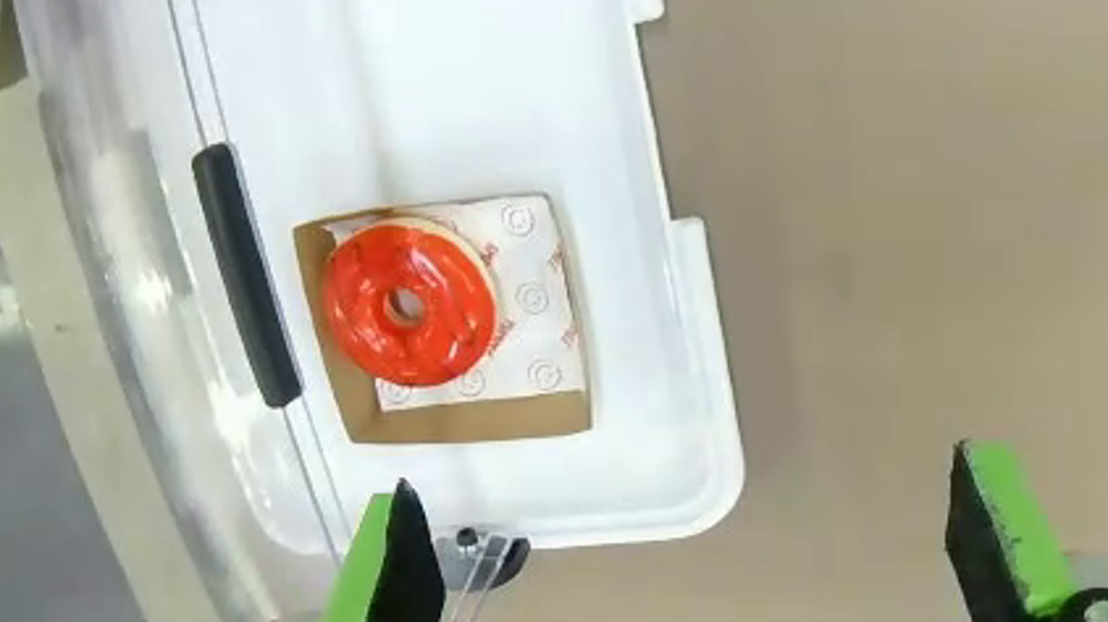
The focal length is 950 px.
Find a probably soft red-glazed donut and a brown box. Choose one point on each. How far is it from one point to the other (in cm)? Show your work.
Probably soft red-glazed donut: at (405, 284), depth ≈ 47.7 cm
Brown box: at (563, 410), depth ≈ 50.9 cm
Gap in the image plane ≈ 10.6 cm
Depth gap = 50.9 − 47.7 = 3.2 cm
Distance = √(gap in the image plane² + depth gap²) = √(10.6² + 3.2²) = 11.1 cm
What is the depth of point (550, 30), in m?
0.465
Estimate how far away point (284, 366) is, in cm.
31.4
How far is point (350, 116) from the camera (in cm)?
49.3
